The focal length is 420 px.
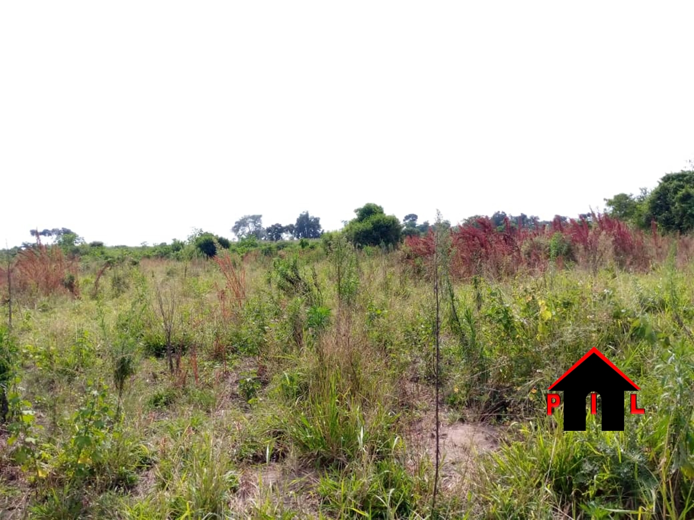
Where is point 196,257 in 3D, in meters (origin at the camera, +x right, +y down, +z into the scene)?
(-3.99, -0.07, 11.10)

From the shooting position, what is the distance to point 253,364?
3.89m

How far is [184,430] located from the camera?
2.59m

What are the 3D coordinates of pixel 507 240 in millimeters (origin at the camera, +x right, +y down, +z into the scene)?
(3019, -358, 7848)

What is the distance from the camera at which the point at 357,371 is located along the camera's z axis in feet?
9.37

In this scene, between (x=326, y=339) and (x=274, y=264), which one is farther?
(x=274, y=264)

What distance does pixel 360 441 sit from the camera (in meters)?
2.25

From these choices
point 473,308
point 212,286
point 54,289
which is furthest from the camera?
point 54,289

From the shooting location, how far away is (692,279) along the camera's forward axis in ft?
16.3

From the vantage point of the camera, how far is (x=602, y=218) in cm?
960

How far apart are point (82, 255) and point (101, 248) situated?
18.9ft

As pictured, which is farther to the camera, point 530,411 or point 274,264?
point 274,264

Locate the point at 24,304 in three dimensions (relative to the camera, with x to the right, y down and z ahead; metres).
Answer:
(-5.38, 0.74, 6.98)

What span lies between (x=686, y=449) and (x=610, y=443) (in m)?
0.36

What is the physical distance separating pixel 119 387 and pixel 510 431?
2727 millimetres

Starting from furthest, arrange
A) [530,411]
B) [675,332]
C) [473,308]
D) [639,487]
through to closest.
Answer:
[473,308], [675,332], [530,411], [639,487]

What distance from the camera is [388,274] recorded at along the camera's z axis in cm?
618

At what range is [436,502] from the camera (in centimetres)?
193

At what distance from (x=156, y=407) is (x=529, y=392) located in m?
2.62

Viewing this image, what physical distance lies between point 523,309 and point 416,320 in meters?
1.13

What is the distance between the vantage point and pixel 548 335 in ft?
9.87

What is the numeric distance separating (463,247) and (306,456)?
18.5ft

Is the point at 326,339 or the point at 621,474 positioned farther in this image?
the point at 326,339
